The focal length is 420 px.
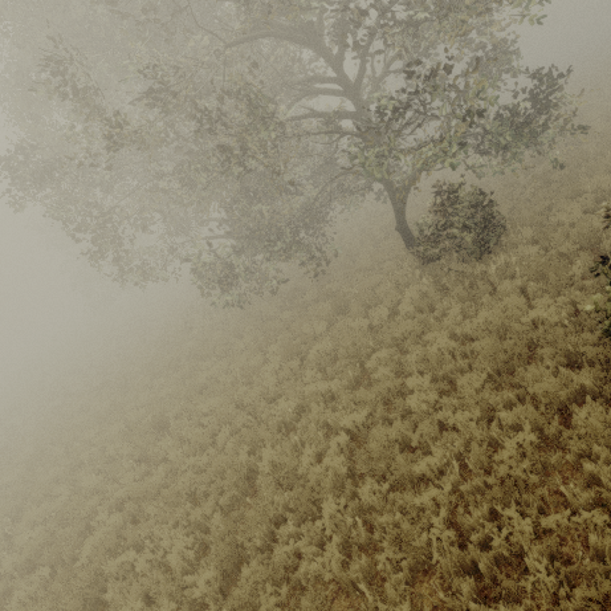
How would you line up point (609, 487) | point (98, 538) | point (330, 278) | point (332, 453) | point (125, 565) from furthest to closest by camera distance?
point (330, 278)
point (98, 538)
point (125, 565)
point (332, 453)
point (609, 487)

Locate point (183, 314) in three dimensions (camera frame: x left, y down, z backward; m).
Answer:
(7.41, 0.46, -26.46)

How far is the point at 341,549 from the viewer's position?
6269 mm

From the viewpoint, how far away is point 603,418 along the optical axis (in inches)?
210

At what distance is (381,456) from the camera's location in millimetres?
7332

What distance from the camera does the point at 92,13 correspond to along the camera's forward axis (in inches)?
537

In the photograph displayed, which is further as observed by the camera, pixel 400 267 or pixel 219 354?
pixel 219 354

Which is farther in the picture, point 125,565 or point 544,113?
point 544,113

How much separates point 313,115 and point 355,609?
12.2m

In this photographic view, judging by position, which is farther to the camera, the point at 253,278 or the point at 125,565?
the point at 253,278

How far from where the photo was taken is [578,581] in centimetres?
455

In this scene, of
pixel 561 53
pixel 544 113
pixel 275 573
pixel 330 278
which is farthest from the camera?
pixel 561 53

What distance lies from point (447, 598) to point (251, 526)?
3.86m

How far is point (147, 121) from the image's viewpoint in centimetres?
1142

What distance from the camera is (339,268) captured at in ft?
61.8

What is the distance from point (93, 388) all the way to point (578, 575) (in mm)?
21215

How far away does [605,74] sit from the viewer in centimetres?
2694

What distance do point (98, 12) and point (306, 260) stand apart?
10.7 m

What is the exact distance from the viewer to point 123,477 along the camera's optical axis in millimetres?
11230

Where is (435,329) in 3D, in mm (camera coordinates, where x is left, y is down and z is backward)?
(-2920, 500, -9423)

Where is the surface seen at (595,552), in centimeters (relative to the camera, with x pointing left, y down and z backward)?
(-304, 255, -451)

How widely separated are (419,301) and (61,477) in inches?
461

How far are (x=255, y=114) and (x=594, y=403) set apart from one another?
905cm
